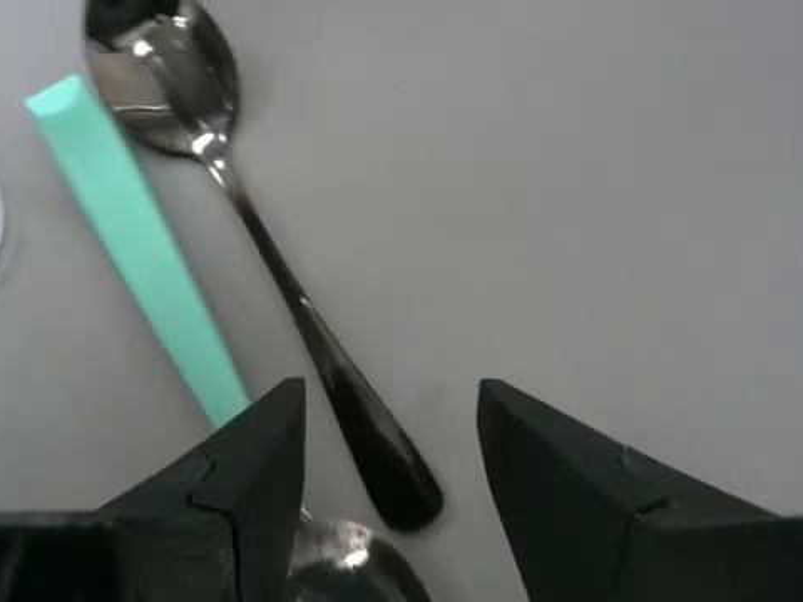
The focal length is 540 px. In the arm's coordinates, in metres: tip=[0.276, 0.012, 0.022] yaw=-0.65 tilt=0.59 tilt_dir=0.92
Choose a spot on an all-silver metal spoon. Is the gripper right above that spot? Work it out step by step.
All-silver metal spoon: at (347, 388)
Going straight down, the gripper lands at: (385, 408)
Offset right in the picture ≈ -0.009 m
Offset up in the picture ≈ 0.006 m
Picture right, in the arm's axes = (cos(yaw), sin(yaw)) = (cos(-0.65), sin(-0.65)) = (0.796, -0.605)
Picture up, in the arm's axes = (-sin(yaw), cos(yaw)) = (0.605, 0.796)
Move = offset right * picture right + offset up * picture up = -0.009 * (0.796, -0.605) + 0.006 * (0.605, 0.796) = (-0.004, 0.010) m
New position = tip + move = (0.276, 0.012) + (-0.004, 0.010) = (0.272, 0.022) m
Length of the move = sqrt((-0.004)^2 + 0.010^2) = 0.011 m
Lined up (within 0.02 m)? 0.011 < 0.02, so yes
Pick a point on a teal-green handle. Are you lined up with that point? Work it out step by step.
Teal-green handle: at (136, 251)
Going straight down, the gripper lands at: (385, 408)
Offset right in the picture ≈ -0.062 m
Offset up in the picture ≈ 0.039 m
Picture right, in the arm's axes = (cos(yaw), sin(yaw)) = (cos(-0.65), sin(-0.65)) = (0.796, -0.605)
Picture up, in the arm's axes = (-sin(yaw), cos(yaw)) = (0.605, 0.796)
Move = offset right * picture right + offset up * picture up = -0.062 * (0.796, -0.605) + 0.039 * (0.605, 0.796) = (-0.026, 0.069) m
New position = tip + move = (0.276, 0.012) + (-0.026, 0.069) = (0.250, 0.081) m
Length of the move = sqrt((-0.026)^2 + 0.069^2) = 0.074 m
Lined up (within 0.02 m)? 0.074 >= 0.02, so no
